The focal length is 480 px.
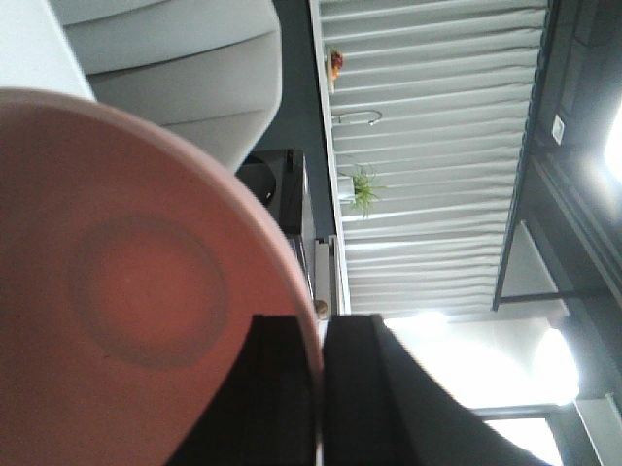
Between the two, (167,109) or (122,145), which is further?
(167,109)

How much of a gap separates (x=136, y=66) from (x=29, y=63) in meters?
0.573

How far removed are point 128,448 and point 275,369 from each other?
98 millimetres

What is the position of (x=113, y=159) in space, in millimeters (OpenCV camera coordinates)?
(-57, -18, 140)

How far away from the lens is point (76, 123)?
127 millimetres

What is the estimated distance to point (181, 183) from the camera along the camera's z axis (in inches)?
5.60

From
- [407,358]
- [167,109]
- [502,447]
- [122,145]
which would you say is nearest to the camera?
[502,447]

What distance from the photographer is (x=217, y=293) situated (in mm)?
163

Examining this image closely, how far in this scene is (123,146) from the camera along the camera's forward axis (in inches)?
5.25

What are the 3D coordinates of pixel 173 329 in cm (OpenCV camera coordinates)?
(-4.7, 3.8, 16.7)

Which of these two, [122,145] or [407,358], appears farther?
[122,145]

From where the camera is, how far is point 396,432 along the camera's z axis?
0.078 m

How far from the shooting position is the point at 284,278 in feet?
0.353

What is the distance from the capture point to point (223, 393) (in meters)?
0.086

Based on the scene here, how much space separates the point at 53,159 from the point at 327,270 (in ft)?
6.948

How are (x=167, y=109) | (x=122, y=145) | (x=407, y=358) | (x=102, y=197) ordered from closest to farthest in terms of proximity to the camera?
(x=407, y=358), (x=122, y=145), (x=102, y=197), (x=167, y=109)

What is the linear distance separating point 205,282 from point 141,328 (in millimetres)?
30

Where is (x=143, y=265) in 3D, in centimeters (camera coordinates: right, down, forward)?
(-5.6, 1.5, 16.3)

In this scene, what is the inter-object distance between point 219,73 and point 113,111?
94.7 centimetres

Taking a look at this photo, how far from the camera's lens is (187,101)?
39.71 inches

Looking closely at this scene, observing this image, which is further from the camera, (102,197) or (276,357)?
(102,197)

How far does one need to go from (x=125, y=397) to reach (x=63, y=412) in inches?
0.77

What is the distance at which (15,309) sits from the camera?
6.28 inches
